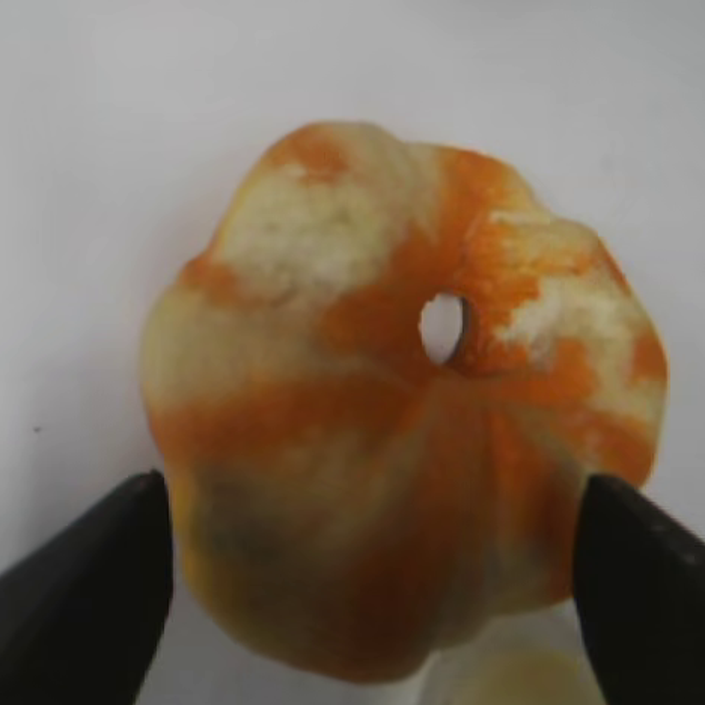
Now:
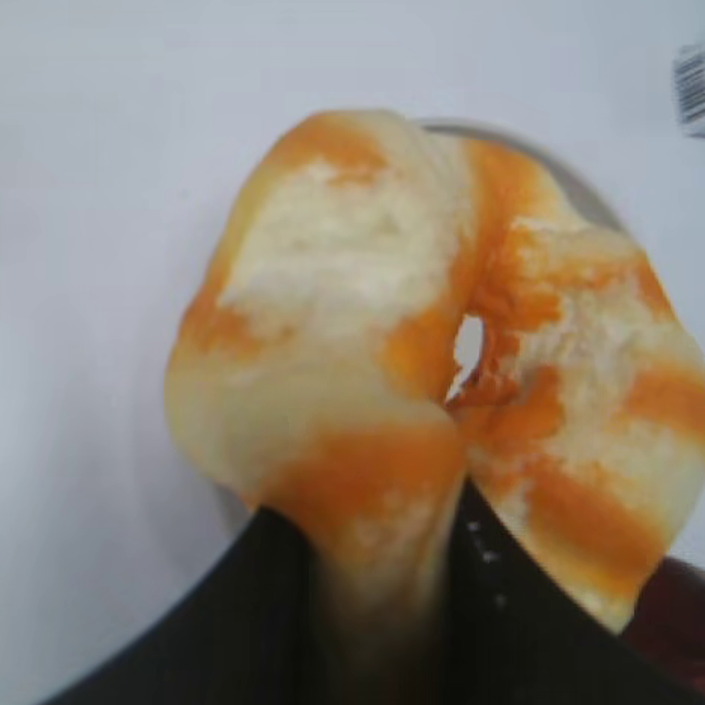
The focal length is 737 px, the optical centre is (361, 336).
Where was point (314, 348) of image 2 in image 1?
moved
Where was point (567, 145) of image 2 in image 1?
out of view
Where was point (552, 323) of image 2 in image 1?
moved
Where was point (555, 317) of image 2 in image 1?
moved
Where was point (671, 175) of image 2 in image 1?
out of view
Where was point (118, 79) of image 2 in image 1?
out of view
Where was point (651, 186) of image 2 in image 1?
out of view
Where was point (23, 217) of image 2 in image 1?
out of view
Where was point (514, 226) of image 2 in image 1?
moved
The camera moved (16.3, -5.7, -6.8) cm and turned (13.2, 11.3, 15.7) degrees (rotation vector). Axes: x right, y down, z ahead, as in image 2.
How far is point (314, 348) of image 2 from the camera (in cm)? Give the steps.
In image 1: it moved, so can't triangulate
Depth by eye ≈ 11.2 cm
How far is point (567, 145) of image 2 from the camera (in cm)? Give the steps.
In image 1: out of view, so can't triangulate
Depth by eye ≈ 32.7 cm
